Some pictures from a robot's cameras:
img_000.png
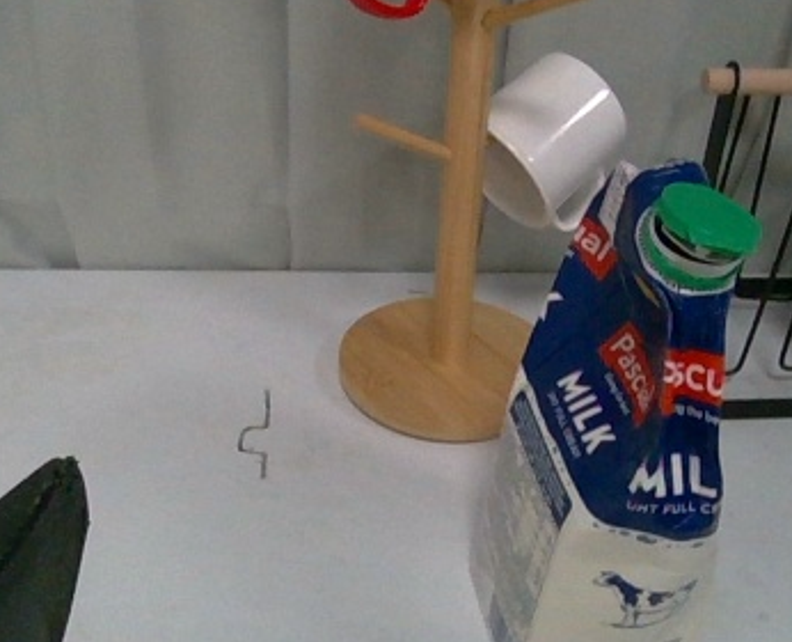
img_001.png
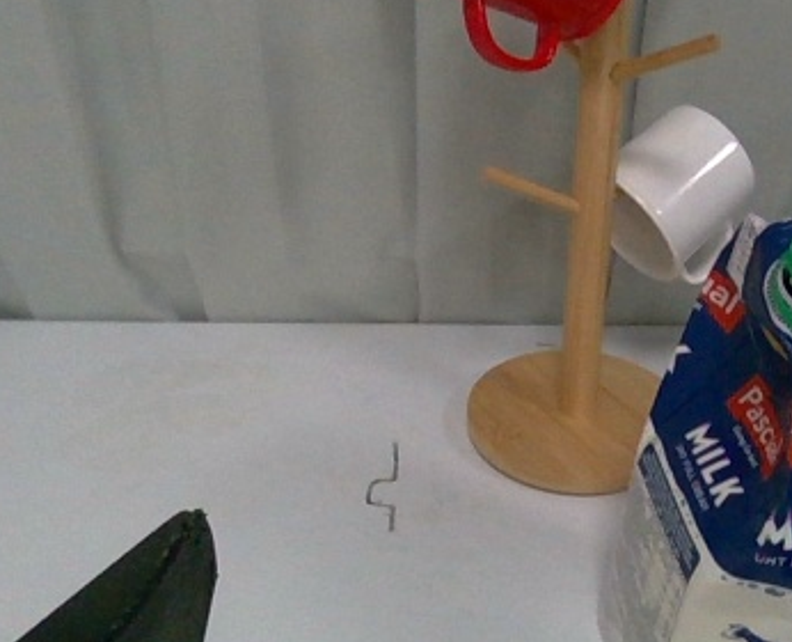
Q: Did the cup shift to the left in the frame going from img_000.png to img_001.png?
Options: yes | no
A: no
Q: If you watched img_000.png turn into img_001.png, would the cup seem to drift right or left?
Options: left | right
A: right
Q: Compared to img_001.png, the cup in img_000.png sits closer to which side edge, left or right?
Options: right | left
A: left
